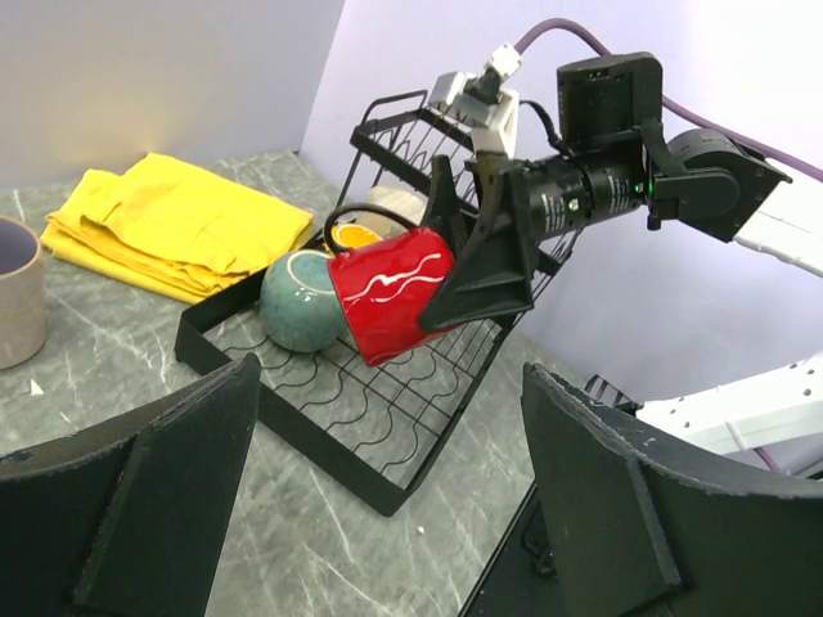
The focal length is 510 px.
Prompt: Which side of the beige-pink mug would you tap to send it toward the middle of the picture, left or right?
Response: Left

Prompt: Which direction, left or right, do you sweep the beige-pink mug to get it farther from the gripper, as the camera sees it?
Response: Left

